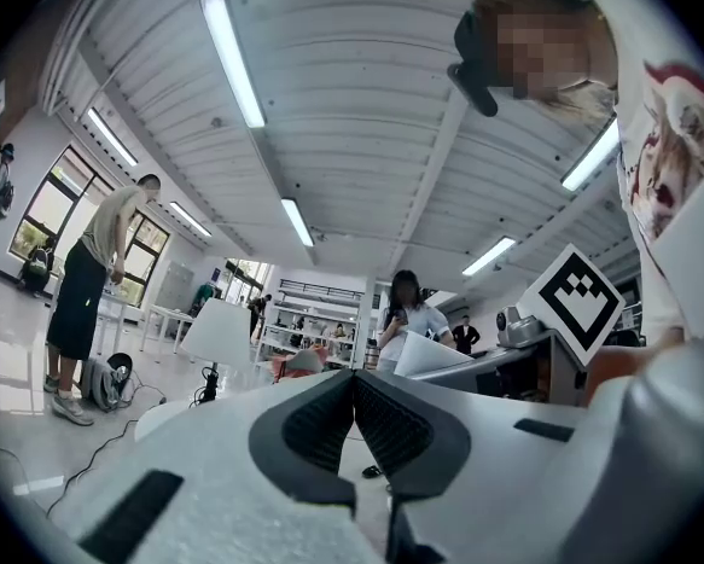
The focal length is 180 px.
<question>If I drew a straight line from the surface at [359, 263] to the surface at [377, 127], how long would it be in feet? Round it.</question>
<answer>11 ft.</answer>
<question>The surface at [377, 127] or the surface at [476, 285], which one's closer?</question>
<answer>The surface at [377, 127].</answer>
<question>Relative to the camera, is the surface at [471, 133] farther off than the surface at [272, 144]?</question>
<answer>No.</answer>
<question>the depth at the surface at [413, 184] in feet? Round it.</question>
<answer>7 ft.</answer>
<question>How far off is the surface at [359, 263] from whoever took this picture in feet? Round it.</question>
<answer>15 ft.</answer>
<question>What depth does the camera see the surface at [355, 217] at in feet? Round it.</question>
<answer>10 ft.</answer>
<question>Between the surface at [272, 144] and the surface at [355, 217], what's the distance in feet? Round it.</question>
<answer>5 ft.</answer>
<question>Distance between the surface at [413, 184] and the surface at [471, 133] please
In feet, please. Round it.</question>
<answer>3 ft.</answer>
